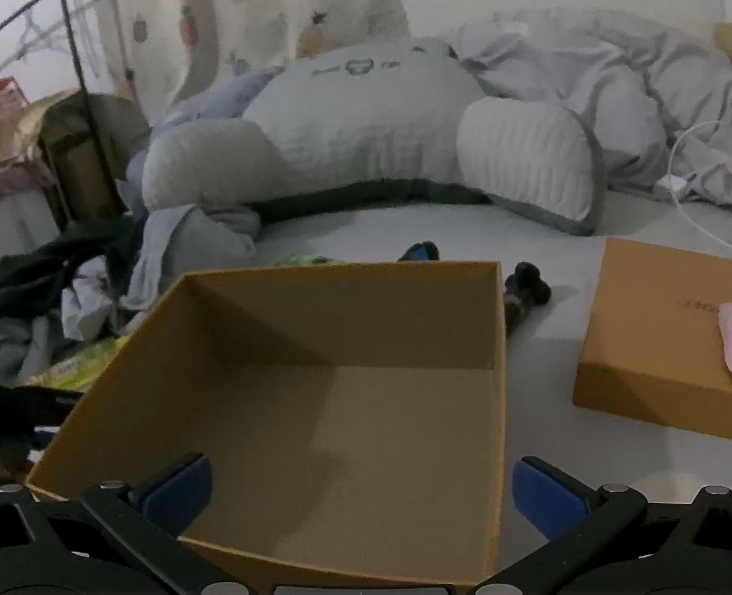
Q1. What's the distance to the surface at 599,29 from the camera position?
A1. 35.2 inches.

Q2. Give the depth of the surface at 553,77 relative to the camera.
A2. 33.5 inches.

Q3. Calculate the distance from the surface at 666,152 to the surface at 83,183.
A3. 65.9 inches.

